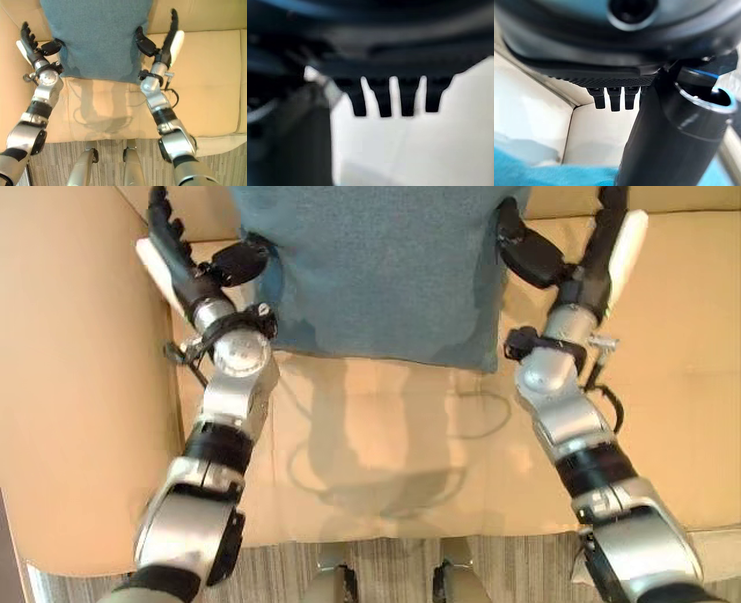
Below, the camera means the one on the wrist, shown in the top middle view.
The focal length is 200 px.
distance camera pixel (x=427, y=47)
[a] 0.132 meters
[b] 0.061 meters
b
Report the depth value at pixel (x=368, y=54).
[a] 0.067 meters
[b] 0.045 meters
a
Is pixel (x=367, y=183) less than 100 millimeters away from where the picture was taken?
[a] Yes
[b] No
b
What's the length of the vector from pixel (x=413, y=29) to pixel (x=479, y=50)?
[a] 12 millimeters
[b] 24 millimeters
b
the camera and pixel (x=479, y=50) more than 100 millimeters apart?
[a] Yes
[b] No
b
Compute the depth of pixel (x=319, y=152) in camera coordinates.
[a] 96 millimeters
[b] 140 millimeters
a
